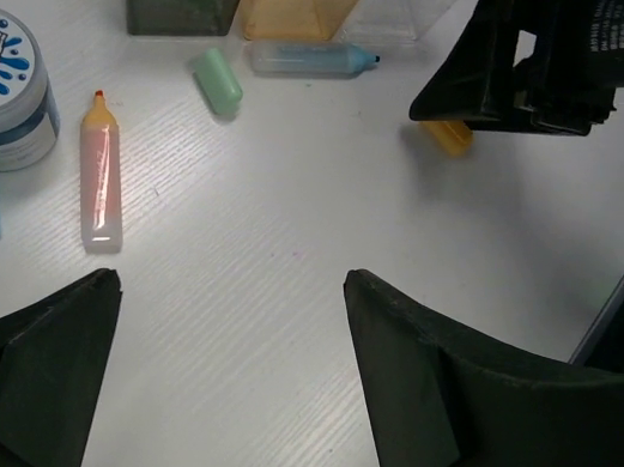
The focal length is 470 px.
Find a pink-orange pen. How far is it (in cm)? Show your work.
Location: (100, 207)
Edges: (101, 91), (101, 253)
Span in pixels = 253 − 91 = 162 px
Physical span ≈ 10.4 cm
Depth = focal length × physical span / span in pixels = 470 × 10.4 / 162 = 30.2 cm
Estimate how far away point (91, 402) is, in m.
0.12
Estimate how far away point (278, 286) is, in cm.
30.4
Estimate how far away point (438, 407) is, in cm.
7.7
